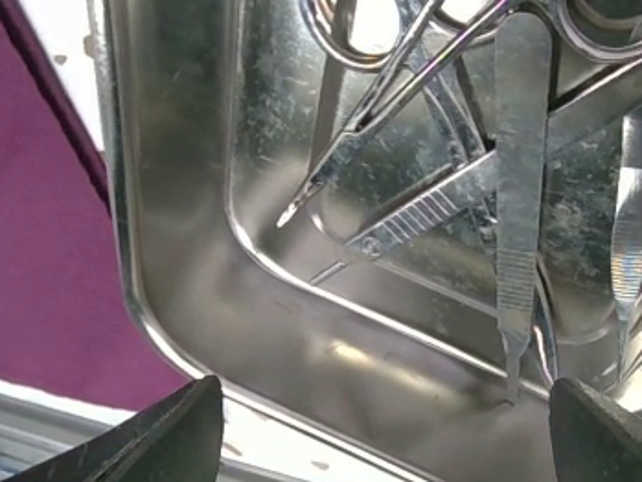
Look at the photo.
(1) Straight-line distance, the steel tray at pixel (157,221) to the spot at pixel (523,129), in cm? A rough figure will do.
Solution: 10
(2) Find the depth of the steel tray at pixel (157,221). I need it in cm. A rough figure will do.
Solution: 19
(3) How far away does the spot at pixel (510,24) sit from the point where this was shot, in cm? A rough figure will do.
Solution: 14
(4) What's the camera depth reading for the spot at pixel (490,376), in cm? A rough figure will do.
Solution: 22
